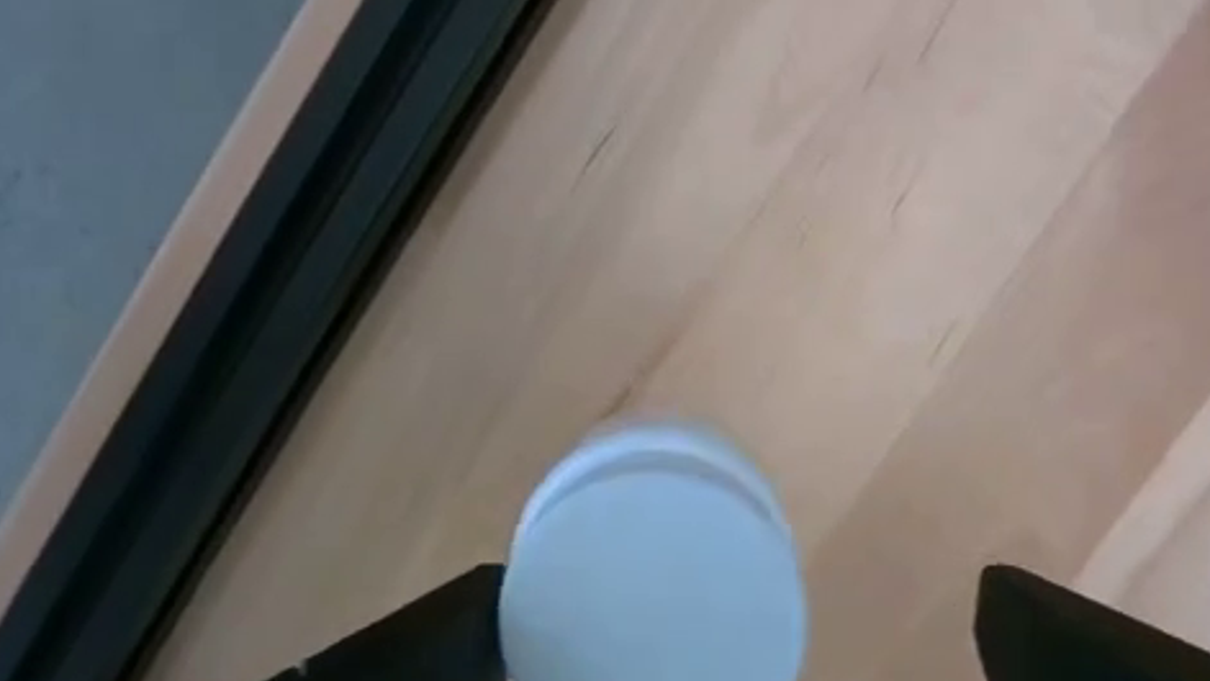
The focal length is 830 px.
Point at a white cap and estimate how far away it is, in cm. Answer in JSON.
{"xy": [653, 589], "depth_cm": 9.2}
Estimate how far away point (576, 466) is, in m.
0.097
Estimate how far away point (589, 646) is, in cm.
9.2
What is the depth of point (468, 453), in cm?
16.2
